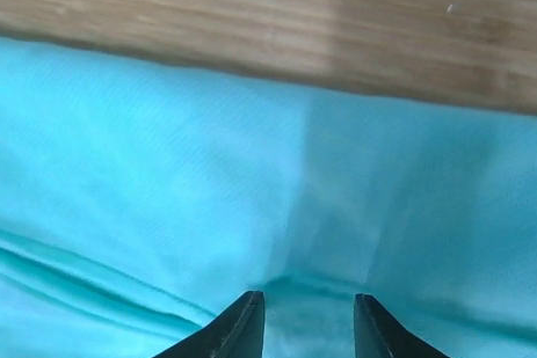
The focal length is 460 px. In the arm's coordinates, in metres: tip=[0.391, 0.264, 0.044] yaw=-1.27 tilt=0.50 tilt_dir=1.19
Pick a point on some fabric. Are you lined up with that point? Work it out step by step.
Fabric: at (123, 194)
Spot straight below the gripper: (327, 269)
Gap right in the image ≈ -0.088 m
Gap up in the image ≈ 0.014 m
Image right, in the arm's axes = (cos(yaw), sin(yaw)) = (cos(-1.27), sin(-1.27)) = (0.296, -0.955)
Image up, in the arm's axes = (-sin(yaw), cos(yaw)) = (0.955, 0.296)
Move = gap right × image right + gap up × image up = -0.088 × (0.296, -0.955) + 0.014 × (0.955, 0.296) = (-0.013, 0.088) m
Goal = tip + move = (0.391, 0.264) + (-0.013, 0.088) = (0.378, 0.352) m
Length of the move = √((-0.013)² + 0.088²) = 0.089 m
Lined up (within 0.02 m)? 0.089 ≥ 0.02, so no
